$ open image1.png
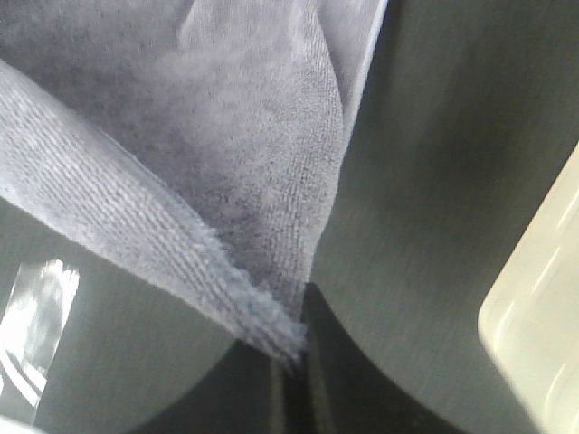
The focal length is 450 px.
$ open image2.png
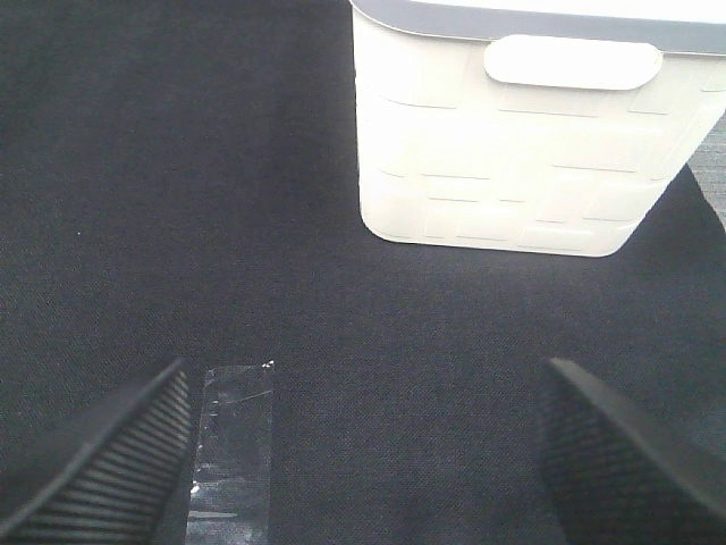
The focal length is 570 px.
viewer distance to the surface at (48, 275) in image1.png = 12.6 inches.
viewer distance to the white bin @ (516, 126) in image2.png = 13.5 inches.
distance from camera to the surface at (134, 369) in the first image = 13.1 inches.
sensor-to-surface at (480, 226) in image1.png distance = 12.4 inches.
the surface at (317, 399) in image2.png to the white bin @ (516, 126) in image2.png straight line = 8.2 inches.
